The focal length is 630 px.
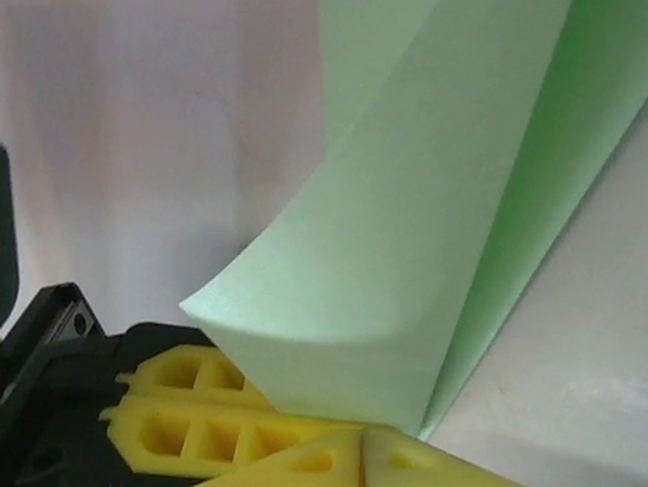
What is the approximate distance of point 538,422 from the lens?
0.119 meters

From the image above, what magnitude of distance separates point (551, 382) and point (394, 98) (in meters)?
0.059

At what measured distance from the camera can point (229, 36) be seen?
0.166 metres

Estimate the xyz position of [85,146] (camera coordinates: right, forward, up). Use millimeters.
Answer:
(-101, 272, 41)

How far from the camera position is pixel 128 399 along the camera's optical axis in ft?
0.456

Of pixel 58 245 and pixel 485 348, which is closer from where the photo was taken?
pixel 485 348

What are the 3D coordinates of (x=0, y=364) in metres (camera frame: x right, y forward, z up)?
(-0.079, 0.158, -0.030)

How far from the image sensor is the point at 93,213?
0.935 feet

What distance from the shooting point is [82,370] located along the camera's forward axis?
0.481ft

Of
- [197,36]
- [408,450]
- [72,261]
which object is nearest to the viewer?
[408,450]

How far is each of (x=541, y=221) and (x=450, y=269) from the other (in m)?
0.018

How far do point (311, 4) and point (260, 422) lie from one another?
92 millimetres

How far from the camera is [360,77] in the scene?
13.3 centimetres

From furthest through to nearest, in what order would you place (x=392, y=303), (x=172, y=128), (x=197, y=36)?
(x=172, y=128) → (x=197, y=36) → (x=392, y=303)

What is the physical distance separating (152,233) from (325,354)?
5.34 inches

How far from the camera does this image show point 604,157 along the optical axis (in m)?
0.094

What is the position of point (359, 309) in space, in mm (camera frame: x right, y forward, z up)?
(7, 118, -12)

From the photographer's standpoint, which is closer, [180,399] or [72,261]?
[180,399]

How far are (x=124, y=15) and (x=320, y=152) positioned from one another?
106mm

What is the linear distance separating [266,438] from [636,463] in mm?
73

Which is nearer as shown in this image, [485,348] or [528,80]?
[528,80]

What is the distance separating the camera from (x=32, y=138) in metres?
0.328

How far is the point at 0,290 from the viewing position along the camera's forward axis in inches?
5.38
